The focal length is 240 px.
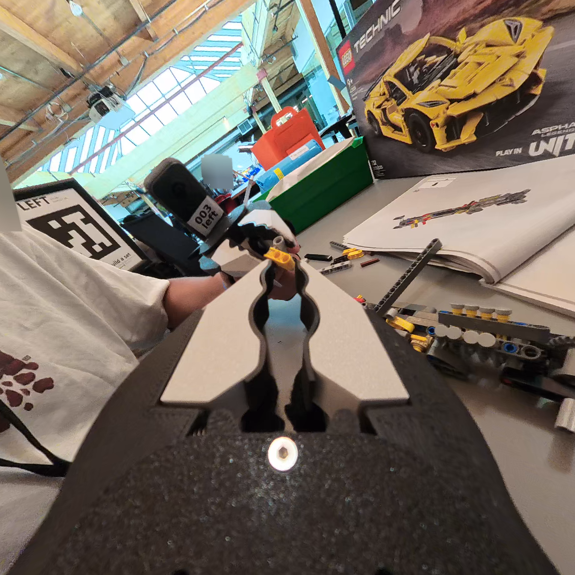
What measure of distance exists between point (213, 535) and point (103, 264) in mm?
471

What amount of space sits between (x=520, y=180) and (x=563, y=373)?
0.261 metres

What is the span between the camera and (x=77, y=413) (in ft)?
0.787

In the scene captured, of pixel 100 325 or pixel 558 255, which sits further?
pixel 100 325

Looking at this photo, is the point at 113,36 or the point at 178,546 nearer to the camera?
the point at 178,546

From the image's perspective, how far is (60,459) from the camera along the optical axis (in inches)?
7.83

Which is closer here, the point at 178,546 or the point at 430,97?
the point at 178,546

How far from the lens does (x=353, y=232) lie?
42.2 cm

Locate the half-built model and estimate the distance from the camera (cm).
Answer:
(485, 339), 13.3 cm

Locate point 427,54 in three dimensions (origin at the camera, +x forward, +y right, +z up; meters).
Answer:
(0.322, 0.187, 0.311)

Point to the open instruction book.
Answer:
(466, 230)

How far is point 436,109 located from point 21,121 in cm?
549.4

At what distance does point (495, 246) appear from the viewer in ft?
0.660

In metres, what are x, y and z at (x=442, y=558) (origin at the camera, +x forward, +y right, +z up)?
(0.038, 0.024, -0.042)

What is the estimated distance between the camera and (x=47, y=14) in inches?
112.09

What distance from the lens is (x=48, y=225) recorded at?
23.66 inches

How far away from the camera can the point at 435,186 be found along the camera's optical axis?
1.283 feet

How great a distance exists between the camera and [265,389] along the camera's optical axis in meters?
0.245

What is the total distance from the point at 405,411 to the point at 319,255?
1.196 ft
